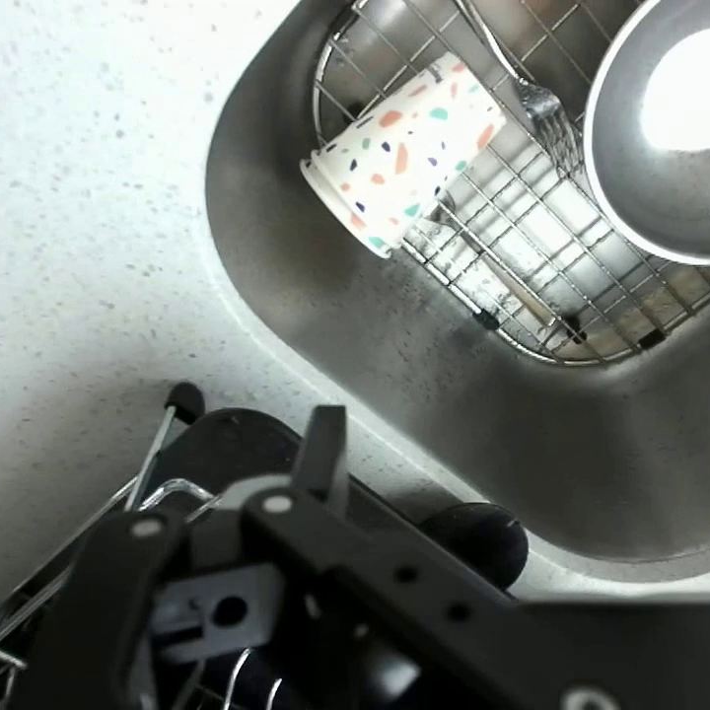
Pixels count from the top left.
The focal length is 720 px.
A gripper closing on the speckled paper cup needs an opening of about 71 mm.
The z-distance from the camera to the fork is 515 mm.
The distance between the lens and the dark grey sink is 505 mm.
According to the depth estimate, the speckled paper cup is 452 mm from the camera.
